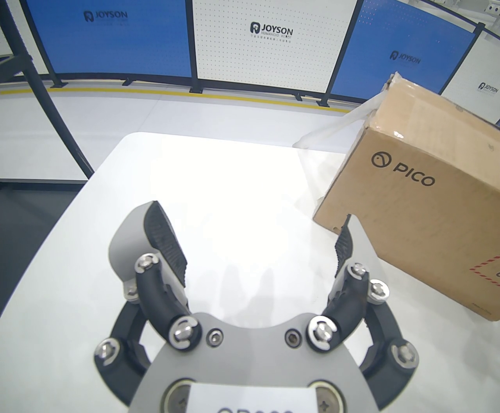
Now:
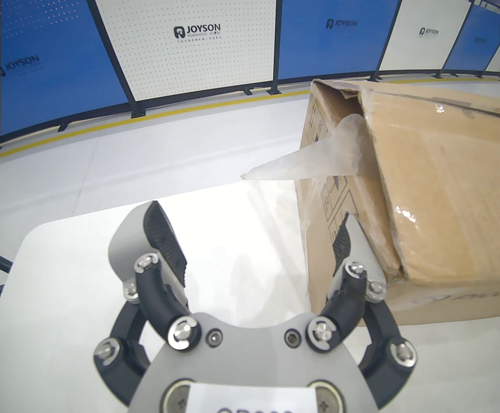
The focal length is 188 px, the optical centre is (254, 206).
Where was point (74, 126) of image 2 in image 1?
[138, 85]
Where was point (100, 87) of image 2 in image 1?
[171, 57]
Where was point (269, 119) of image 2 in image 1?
[312, 127]
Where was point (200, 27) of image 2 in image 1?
[275, 28]
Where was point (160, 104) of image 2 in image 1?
[218, 87]
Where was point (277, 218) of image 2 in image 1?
[315, 177]
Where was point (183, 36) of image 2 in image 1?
[257, 31]
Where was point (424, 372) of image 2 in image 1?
[405, 297]
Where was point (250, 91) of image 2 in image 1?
[301, 98]
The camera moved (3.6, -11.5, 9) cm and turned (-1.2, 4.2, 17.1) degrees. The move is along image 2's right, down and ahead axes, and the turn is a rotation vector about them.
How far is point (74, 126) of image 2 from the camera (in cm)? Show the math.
Match in image 1: (138, 85)
Lens distortion: too large to triangulate
Depth by eye ≈ 171.7 cm
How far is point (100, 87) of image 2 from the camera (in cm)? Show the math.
Match in image 1: (171, 57)
Lens distortion: too large to triangulate
Depth by eye ≈ 158.3 cm
